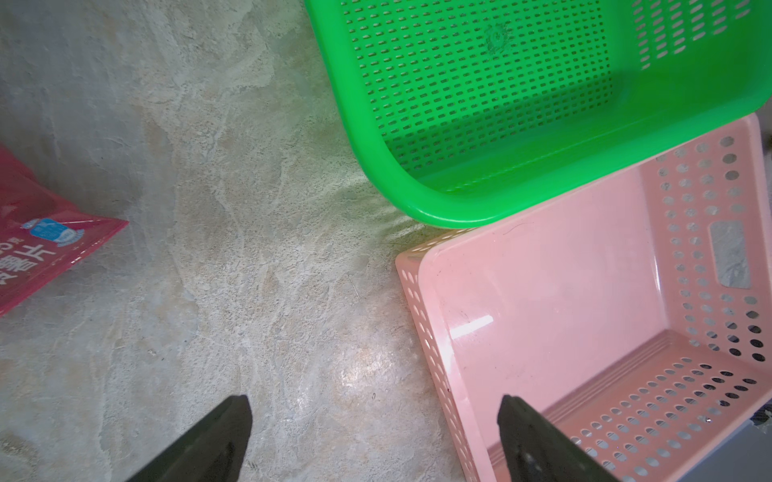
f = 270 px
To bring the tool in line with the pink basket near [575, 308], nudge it right.
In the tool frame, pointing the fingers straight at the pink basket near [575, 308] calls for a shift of 8.4 inches right and 3.7 inches down.
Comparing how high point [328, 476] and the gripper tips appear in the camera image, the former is lower.
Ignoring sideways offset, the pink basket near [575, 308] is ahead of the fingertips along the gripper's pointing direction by 6.7 inches.
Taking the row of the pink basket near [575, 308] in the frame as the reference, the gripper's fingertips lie below it.
